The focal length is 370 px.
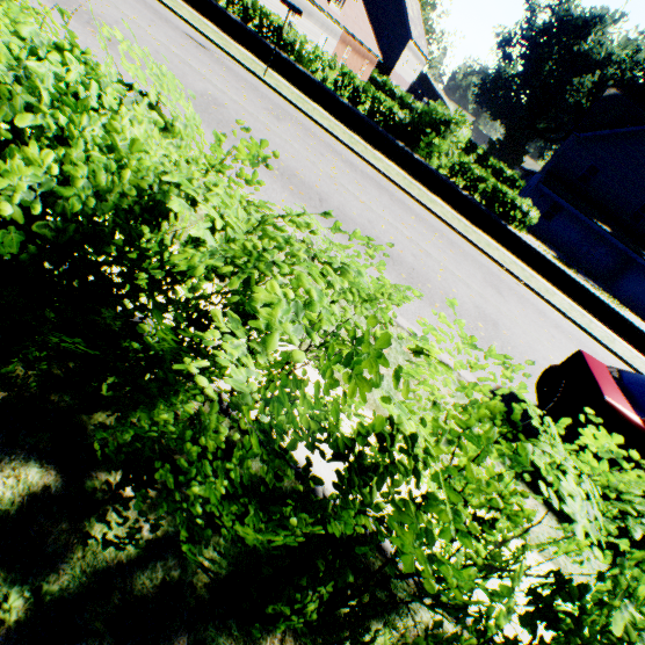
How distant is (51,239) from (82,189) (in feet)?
0.76

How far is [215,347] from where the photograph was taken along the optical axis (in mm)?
2298

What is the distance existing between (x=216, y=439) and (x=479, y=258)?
39.4ft

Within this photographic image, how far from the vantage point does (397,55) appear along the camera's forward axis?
147 ft

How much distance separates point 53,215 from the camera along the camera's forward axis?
136 cm

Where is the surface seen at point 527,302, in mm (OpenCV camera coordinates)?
(6149, -580, 11003)

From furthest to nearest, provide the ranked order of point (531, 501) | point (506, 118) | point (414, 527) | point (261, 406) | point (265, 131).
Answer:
point (506, 118)
point (265, 131)
point (531, 501)
point (261, 406)
point (414, 527)

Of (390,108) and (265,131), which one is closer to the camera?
(265,131)

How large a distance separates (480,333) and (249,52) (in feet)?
55.5

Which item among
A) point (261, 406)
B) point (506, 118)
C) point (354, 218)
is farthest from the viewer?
point (506, 118)

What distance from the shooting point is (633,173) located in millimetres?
28009

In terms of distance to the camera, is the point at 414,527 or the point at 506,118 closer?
the point at 414,527

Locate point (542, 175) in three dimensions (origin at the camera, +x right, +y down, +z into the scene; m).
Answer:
(17.87, -11.82, 30.00)

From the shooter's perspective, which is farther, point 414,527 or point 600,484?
point 600,484

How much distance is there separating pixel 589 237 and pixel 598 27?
46624mm

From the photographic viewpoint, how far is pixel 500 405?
6.30ft

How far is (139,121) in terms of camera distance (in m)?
1.65

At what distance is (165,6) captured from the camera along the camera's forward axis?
14557 mm

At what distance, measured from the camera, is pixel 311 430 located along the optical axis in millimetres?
1232

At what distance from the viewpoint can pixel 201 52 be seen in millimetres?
12022

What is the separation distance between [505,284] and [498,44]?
78941mm

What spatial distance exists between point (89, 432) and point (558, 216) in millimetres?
36926

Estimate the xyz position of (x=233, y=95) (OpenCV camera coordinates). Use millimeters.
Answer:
(-2387, -6108, 10258)
